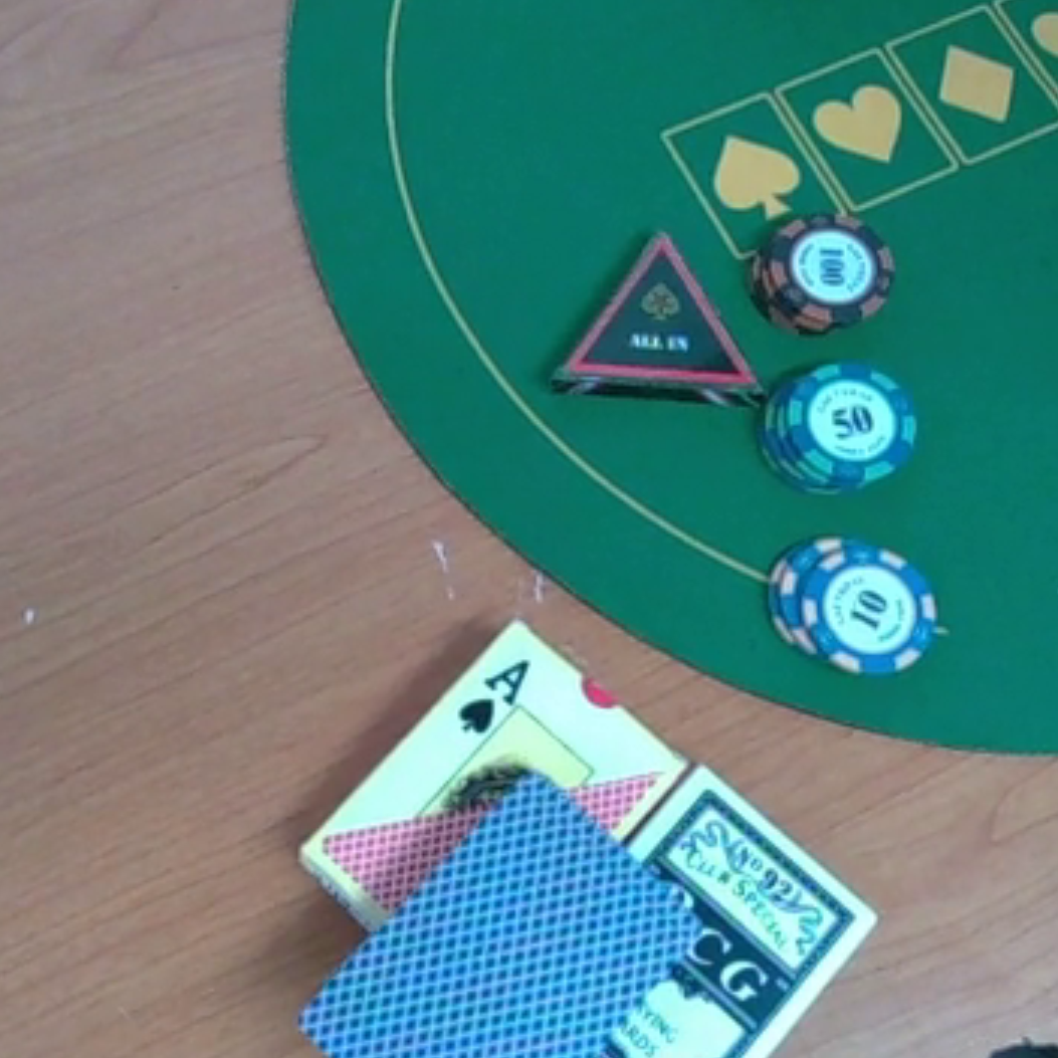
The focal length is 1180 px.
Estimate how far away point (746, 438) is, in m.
0.380
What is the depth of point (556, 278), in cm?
39.3
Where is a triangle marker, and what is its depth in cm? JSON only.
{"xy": [655, 345], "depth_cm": 37.6}
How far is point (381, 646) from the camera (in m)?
0.364
